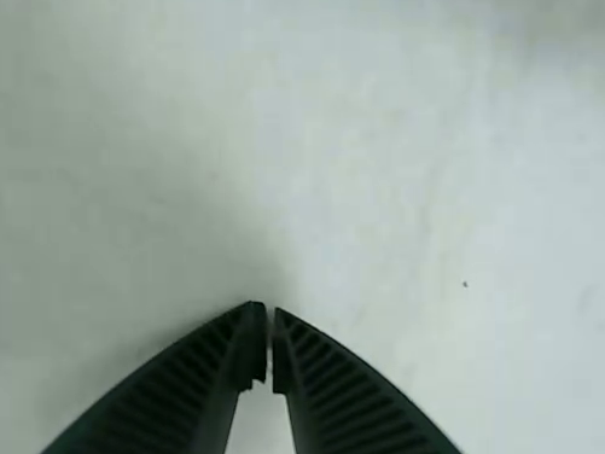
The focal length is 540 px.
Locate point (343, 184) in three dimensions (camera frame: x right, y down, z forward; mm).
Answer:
(9, -9, 118)

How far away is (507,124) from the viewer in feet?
0.393

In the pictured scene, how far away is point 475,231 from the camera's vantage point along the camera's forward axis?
0.123 m

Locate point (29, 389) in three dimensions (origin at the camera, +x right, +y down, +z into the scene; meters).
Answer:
(-0.059, 0.035, 0.117)

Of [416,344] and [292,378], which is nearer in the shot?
[292,378]

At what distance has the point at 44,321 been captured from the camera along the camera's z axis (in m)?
0.115

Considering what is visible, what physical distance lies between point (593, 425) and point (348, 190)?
86mm

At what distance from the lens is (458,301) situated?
0.125m

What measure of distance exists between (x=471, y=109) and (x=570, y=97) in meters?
0.022

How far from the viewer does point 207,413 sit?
9.4cm

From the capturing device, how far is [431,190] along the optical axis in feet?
0.394

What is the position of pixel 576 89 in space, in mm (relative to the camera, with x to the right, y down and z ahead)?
(59, -30, 121)

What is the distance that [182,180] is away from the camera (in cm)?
11.4

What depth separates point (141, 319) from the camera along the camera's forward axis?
118 millimetres

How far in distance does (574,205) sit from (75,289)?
0.366 ft

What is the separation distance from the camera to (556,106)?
12.1 cm

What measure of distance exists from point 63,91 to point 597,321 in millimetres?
129

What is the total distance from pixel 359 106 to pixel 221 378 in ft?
0.203

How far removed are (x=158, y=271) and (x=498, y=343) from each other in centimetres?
8.0
